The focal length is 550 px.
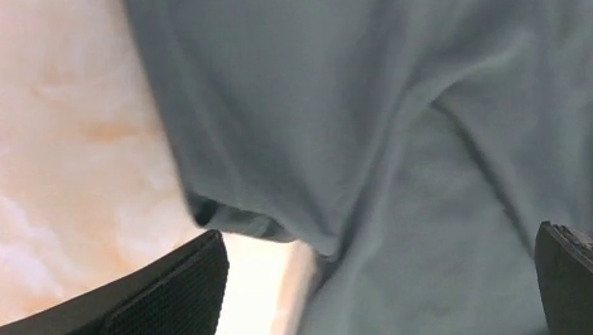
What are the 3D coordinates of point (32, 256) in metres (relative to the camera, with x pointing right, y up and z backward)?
(-0.098, -0.033, -0.223)

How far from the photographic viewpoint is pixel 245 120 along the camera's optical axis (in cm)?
23.0

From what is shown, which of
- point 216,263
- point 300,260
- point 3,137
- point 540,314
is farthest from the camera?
point 540,314

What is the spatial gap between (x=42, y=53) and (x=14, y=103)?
0.02m

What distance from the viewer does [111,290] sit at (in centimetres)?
10.6

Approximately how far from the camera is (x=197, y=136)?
0.745 ft

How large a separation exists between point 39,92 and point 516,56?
0.21 metres

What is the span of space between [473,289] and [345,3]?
15.4cm

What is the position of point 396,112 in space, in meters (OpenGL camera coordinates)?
(0.046, 0.025, -0.245)

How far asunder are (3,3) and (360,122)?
0.14 metres

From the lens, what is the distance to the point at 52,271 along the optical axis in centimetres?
22.6

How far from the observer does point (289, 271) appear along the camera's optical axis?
0.806ft

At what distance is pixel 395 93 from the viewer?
9.59 inches

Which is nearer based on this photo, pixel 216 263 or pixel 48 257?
pixel 216 263

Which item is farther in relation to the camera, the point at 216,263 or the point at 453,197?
the point at 453,197

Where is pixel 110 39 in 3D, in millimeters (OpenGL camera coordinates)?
(-68, 48, -218)

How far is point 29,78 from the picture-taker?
0.21 m

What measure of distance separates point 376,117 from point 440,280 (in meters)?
0.09

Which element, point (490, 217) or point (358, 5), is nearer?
point (358, 5)

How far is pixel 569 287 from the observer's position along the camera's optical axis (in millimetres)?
114

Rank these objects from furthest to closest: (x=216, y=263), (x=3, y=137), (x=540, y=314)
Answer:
(x=540, y=314)
(x=3, y=137)
(x=216, y=263)

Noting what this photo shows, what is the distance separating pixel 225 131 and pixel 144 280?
0.12 m

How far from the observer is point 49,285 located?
0.23 m
